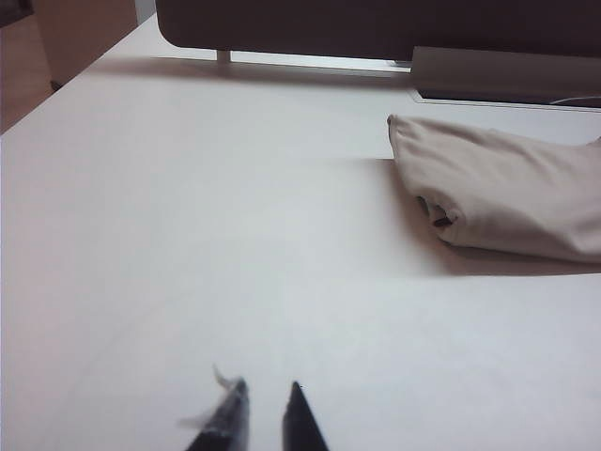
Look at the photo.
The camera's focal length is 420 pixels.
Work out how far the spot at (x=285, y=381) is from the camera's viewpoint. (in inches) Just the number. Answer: 9.5
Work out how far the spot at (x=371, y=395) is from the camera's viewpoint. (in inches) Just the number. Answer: 9.4
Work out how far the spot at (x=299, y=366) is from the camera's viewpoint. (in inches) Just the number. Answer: 9.9
